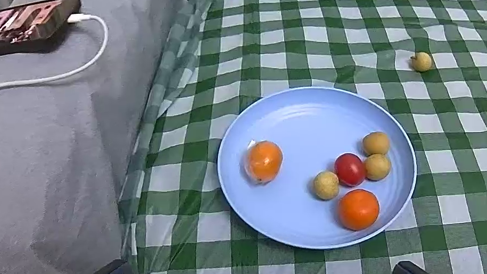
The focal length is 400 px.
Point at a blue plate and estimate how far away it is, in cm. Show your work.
Position in the image: (316, 124)
Opposite edges: (217, 168), (416, 168)
Size in pixels = 416 − 217 = 199 px
Actual size ≈ 19.6 cm
Distance from the camera = focal length × actual size / size in pixels = 400 × 19.6 / 199 = 39.4 cm
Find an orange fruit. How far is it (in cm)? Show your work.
Position in the image: (357, 208)
Opposite edges: (339, 218), (376, 200)
Size in pixels = √((376 − 339)² + (218 − 200)²) = 41 px
Actual size ≈ 3.8 cm
Distance from the camera = focal length × actual size / size in pixels = 400 × 3.8 / 41 = 37.1 cm
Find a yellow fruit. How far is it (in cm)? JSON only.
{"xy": [378, 165], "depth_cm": 37.8}
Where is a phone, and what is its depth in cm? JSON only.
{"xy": [32, 27], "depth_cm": 31.4}
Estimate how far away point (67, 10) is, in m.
0.324
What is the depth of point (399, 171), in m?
0.381
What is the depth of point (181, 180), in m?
0.389
